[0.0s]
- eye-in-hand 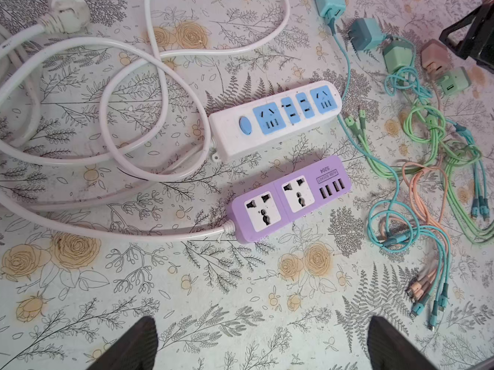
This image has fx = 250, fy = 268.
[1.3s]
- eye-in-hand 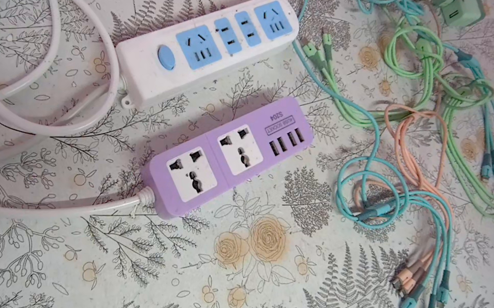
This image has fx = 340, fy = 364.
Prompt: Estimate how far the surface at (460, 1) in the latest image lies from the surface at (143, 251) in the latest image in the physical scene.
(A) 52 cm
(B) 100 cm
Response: A

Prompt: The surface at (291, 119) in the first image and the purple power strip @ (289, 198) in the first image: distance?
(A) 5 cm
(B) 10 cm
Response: B

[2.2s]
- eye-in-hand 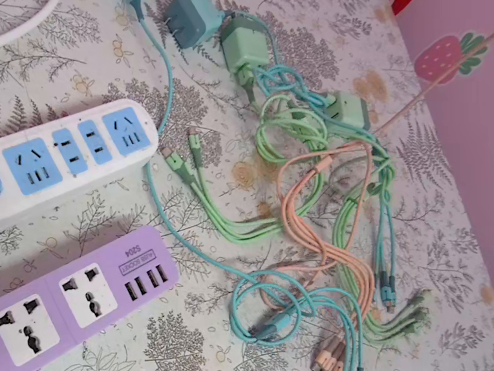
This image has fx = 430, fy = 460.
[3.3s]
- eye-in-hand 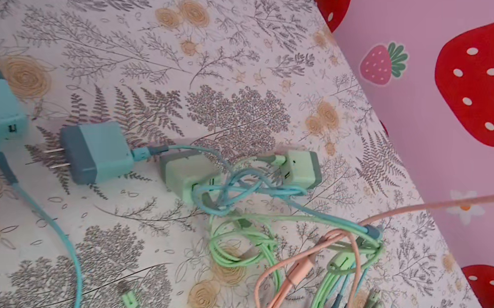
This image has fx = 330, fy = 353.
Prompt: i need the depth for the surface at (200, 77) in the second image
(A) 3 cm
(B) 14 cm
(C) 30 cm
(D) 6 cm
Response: C

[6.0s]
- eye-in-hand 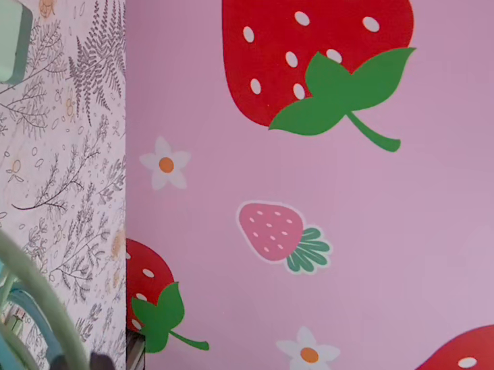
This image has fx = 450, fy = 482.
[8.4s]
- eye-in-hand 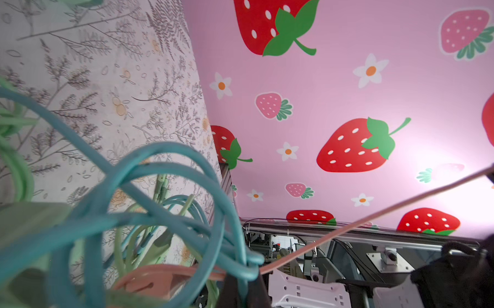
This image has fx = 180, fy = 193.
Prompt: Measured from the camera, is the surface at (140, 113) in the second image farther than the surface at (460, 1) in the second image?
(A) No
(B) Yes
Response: A

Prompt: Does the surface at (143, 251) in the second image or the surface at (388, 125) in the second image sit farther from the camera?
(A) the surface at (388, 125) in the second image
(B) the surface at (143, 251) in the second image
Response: A

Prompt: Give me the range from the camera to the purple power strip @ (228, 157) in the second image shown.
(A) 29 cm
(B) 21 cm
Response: A

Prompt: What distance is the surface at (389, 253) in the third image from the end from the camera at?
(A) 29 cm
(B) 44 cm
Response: B

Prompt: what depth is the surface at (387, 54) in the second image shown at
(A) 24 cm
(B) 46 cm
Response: B

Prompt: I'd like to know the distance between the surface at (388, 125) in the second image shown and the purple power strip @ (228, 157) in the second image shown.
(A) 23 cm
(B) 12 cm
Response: A

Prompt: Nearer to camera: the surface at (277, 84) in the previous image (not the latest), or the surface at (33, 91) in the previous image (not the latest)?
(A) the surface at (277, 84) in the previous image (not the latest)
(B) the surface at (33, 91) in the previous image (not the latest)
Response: B

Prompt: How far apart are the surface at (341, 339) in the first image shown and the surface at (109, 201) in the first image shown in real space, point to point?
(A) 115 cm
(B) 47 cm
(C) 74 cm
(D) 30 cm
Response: D

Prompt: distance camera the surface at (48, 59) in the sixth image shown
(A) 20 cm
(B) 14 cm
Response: B

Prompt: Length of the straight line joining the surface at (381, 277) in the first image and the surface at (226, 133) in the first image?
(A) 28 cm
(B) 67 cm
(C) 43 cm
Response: A

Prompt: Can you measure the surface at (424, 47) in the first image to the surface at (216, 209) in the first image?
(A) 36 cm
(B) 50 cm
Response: B

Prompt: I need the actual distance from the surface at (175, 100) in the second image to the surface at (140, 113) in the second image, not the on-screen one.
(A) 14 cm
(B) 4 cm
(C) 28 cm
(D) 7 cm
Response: B

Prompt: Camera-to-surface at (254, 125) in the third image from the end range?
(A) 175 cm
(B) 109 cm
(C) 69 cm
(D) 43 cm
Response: D

